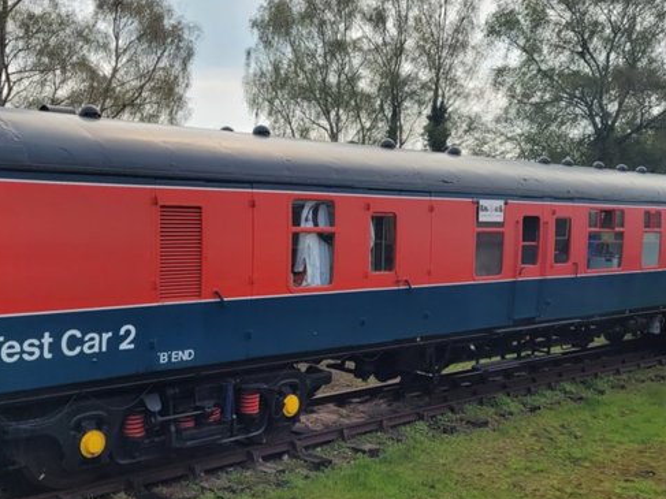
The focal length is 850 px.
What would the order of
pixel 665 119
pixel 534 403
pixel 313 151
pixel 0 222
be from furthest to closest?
pixel 665 119, pixel 534 403, pixel 313 151, pixel 0 222

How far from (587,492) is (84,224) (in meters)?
5.83

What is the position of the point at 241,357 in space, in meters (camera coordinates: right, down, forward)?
(-1.02, 1.21, 9.45)

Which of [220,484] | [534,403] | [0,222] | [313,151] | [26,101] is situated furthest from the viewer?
[26,101]

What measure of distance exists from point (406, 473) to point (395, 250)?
3.14 meters

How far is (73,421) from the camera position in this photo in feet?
26.8

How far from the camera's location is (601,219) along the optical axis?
15016 millimetres

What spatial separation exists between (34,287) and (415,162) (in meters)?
5.94

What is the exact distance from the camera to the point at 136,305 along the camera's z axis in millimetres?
8426

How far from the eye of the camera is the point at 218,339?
9195mm

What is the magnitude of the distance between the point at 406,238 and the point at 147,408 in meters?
4.24

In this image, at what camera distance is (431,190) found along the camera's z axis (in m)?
11.8

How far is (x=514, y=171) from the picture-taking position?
45.1ft

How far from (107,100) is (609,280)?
56.9 feet

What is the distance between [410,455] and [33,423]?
4341 millimetres

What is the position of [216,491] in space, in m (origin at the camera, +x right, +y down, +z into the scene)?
(-1.19, 2.48, 8.62)

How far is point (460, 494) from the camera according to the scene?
28.5 ft

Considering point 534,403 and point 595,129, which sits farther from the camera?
point 595,129

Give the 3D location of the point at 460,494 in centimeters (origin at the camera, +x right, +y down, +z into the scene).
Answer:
(132, 254, 869)

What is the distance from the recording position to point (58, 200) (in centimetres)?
780

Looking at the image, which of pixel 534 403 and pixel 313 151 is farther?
pixel 534 403

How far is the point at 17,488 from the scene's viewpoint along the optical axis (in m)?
8.44

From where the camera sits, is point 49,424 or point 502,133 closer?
point 49,424
